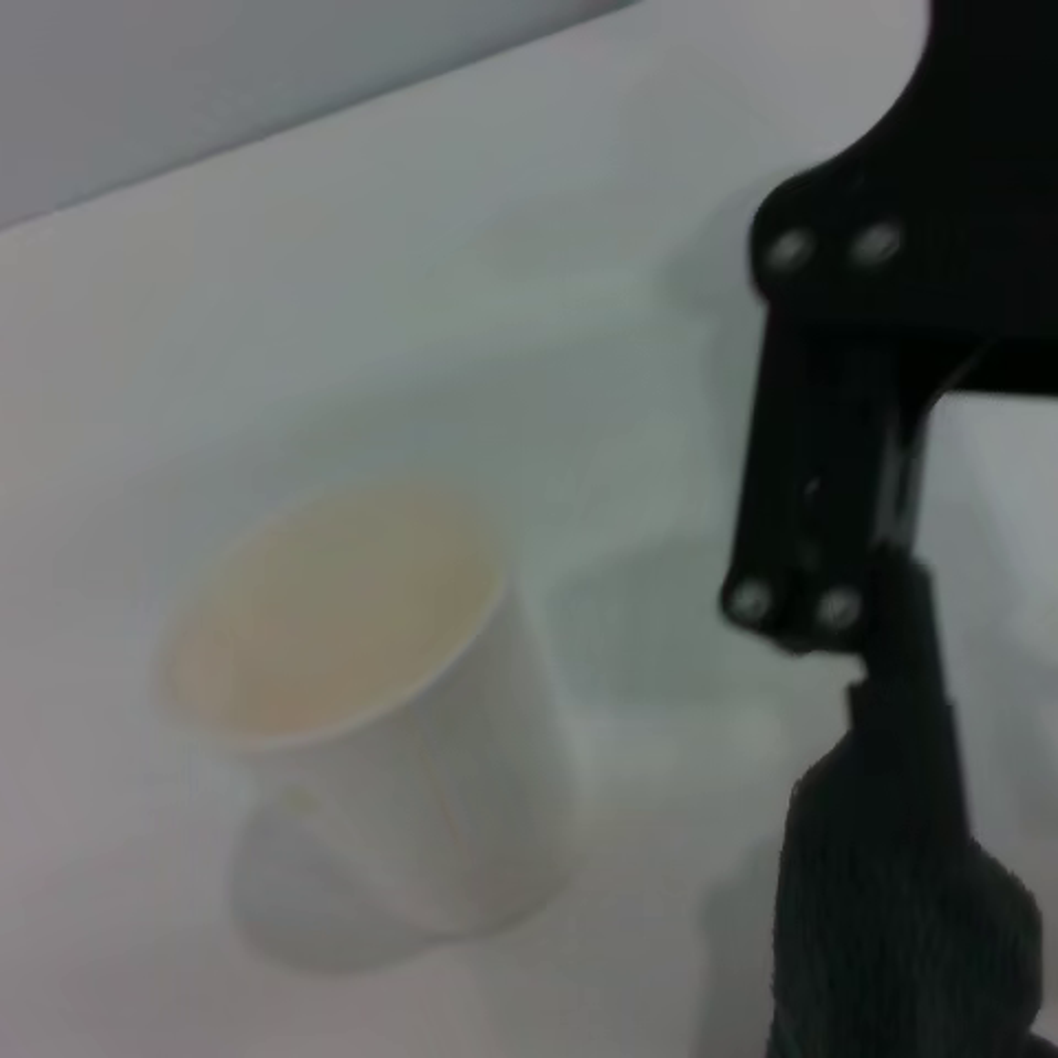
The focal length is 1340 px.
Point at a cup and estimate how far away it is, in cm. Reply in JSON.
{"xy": [353, 655], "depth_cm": 28.4}
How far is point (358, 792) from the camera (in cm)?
24.6
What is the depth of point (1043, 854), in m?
0.261
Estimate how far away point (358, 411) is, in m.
0.454
